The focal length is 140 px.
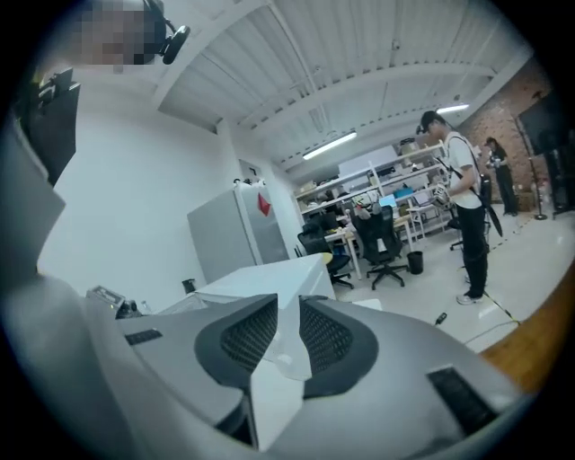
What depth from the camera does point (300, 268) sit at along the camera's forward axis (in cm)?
40.1

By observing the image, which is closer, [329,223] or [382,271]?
[382,271]

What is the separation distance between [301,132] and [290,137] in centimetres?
24.6

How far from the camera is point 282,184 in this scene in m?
3.251

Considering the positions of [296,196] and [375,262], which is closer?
[375,262]

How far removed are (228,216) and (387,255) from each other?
1788 mm

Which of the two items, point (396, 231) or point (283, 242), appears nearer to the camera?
point (283, 242)

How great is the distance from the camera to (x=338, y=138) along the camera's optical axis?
7.554ft

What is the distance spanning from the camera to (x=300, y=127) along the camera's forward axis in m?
2.303

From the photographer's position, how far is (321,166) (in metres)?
3.461

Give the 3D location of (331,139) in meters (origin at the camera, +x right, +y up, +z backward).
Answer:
(1.091, 2.208, -2.943)

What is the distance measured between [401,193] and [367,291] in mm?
2277

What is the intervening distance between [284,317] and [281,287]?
9.0 cm

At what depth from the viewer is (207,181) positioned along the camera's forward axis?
4.338ft

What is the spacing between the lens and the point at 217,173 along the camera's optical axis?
1.496 meters

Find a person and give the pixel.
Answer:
(466,216)

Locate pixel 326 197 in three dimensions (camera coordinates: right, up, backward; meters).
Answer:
(1.184, 0.959, -4.035)

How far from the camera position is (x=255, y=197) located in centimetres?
94.5
